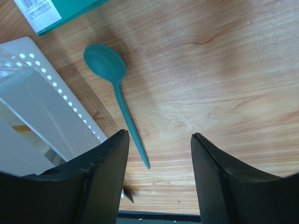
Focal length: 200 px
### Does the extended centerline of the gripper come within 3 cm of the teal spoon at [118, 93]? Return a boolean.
False

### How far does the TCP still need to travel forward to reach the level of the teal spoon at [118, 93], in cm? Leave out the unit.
7.0

